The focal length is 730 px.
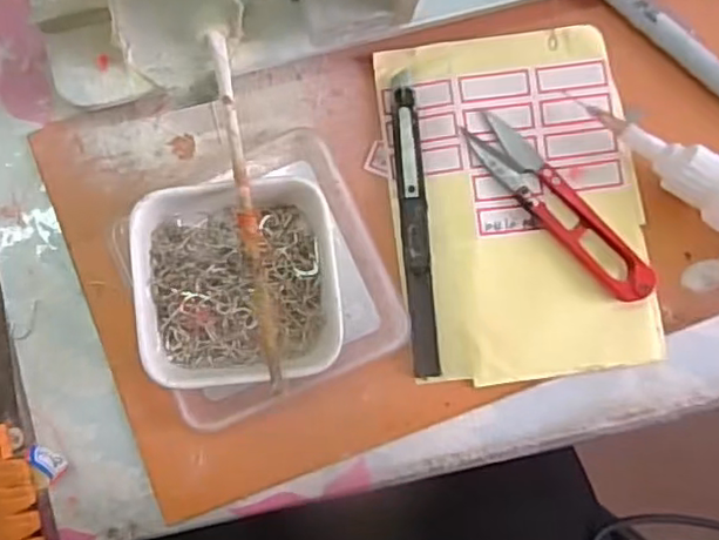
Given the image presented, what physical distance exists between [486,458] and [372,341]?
0.234ft

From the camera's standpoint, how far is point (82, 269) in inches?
12.45

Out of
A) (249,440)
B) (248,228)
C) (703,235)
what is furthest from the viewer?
(703,235)

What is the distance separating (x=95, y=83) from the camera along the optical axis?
0.307 meters

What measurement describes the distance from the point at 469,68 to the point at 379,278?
0.339 ft

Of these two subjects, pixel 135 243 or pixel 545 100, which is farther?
pixel 545 100

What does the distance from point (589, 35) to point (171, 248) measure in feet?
0.680

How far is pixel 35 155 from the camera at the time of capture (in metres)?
0.320

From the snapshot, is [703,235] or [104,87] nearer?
[104,87]

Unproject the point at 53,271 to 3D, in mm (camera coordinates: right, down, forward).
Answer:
(-140, 1, 316)

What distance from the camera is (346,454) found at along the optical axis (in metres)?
0.319

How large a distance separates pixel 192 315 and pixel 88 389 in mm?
64

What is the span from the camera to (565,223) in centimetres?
33.3

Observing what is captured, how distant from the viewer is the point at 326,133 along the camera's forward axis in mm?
333

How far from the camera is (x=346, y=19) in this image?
30.0cm

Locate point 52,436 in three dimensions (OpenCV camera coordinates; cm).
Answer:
(-13.7, 7.4, 30.7)

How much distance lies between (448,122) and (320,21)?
0.075m

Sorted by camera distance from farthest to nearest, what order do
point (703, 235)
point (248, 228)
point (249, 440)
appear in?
point (703, 235)
point (249, 440)
point (248, 228)

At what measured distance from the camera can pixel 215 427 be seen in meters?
0.311

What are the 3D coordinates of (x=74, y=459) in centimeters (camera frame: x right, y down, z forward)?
(-12.6, 8.4, 30.5)

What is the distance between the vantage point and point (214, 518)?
12.20 inches

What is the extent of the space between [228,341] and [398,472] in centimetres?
9.5

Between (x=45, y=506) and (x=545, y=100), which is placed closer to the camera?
(x=45, y=506)
